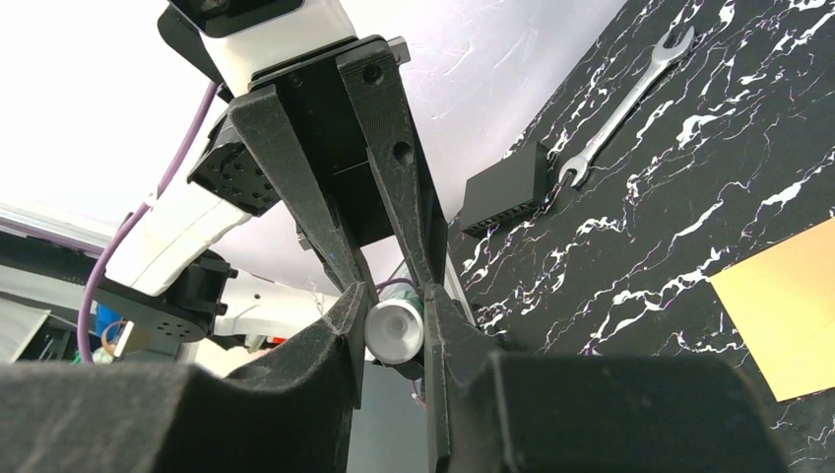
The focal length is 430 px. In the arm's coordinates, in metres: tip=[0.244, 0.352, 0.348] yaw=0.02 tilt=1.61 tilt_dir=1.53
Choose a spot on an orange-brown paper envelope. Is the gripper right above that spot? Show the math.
Orange-brown paper envelope: pixel (775, 288)
Spot straight below the gripper: (792, 457)
Offset right in the image ≈ 0.054 m, after correcting for the viewing angle (in raw pixels, the point is left of the landing spot)
Offset up in the image ≈ 0.109 m
Image right, in the arm's axes = (cos(yaw), sin(yaw)) = (cos(0.02), sin(0.02)) = (1.000, 0.020)
Image up, in the arm's axes = (-sin(yaw), cos(yaw)) = (-0.020, 1.000)
Move = offset right × image right + offset up × image up = 0.054 × (1.000, 0.020) + 0.109 × (-0.020, 1.000) = (0.052, 0.110) m
New position = tip + move = (0.244, 0.352) + (0.052, 0.110) = (0.296, 0.462) m
Length of the move = √(0.052² + 0.110²) = 0.122 m
Lined up (within 0.02 m)? 0.122 ≥ 0.02, so no
